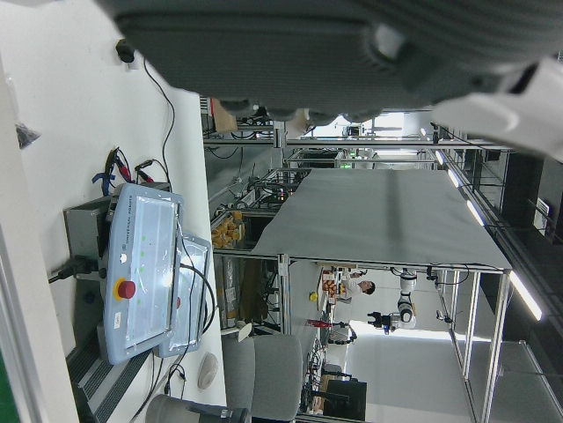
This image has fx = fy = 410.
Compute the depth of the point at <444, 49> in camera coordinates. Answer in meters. 0.073 meters
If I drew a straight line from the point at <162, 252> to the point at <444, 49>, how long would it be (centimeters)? 76.8 centimeters
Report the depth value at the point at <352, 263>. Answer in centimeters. 191.3 centimeters
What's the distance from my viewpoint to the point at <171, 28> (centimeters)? 8.4 centimeters
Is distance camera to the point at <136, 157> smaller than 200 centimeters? Yes
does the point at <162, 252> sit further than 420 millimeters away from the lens Yes
